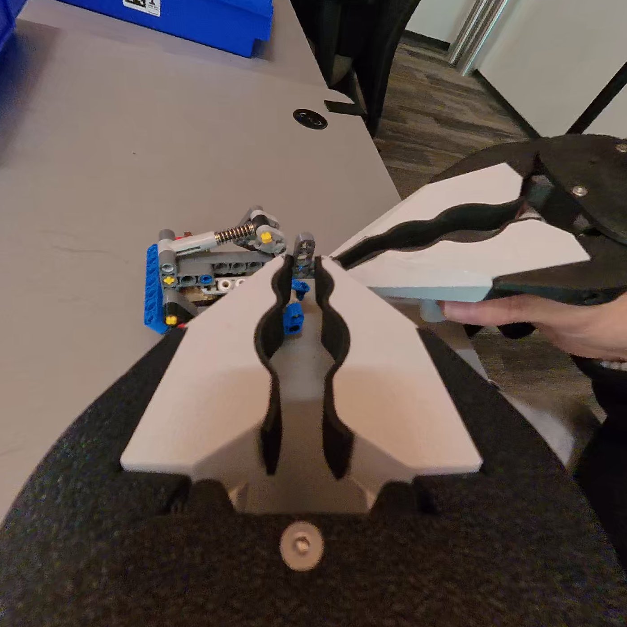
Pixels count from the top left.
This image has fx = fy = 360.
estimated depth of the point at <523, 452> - 0.069 m
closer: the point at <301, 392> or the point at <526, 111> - the point at <301, 392>
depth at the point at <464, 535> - 0.053 m
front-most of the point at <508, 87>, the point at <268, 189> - the point at <268, 189>
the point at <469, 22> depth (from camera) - 3.014 m
